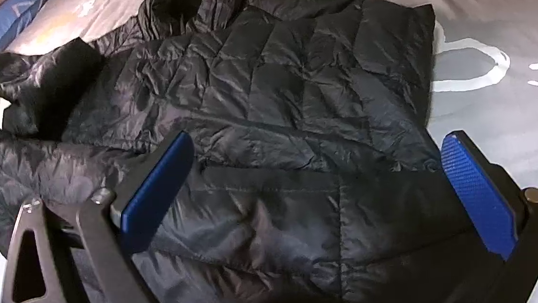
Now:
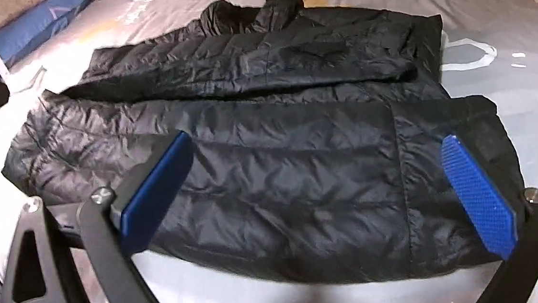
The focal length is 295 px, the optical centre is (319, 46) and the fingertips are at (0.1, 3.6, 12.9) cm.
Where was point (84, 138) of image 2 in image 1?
[18, 189]
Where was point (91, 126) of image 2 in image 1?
[22, 174]
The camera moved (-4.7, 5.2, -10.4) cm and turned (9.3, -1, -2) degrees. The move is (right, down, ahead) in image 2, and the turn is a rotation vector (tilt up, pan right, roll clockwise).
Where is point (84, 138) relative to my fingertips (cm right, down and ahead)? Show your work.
Same point in image 1: (18, 189)
Lens distortion: too large to triangulate
Depth by eye ≈ 22.1 cm
Right of the camera ≈ -24.3 cm
Down from the camera ≈ 9.5 cm
From the fingertips = (right, down, depth) − fingertips = (-24.3, 9.5, 22.1) − (0.1, 3.6, 12.9) = (-24.4, 5.9, 9.2) cm
Would closing now pinch that exact spot? no
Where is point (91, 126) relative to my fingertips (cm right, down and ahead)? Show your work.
Same point in image 1: (22, 174)
Lens distortion: too large to triangulate
Depth by eye ≈ 23.5 cm
Right of the camera ≈ -24.1 cm
Down from the camera ≈ 8.5 cm
From the fingertips = (right, down, depth) − fingertips = (-24.1, 8.5, 23.5) − (0.1, 3.6, 12.9) = (-24.2, 4.9, 10.6) cm
Would closing now pinch that exact spot? no
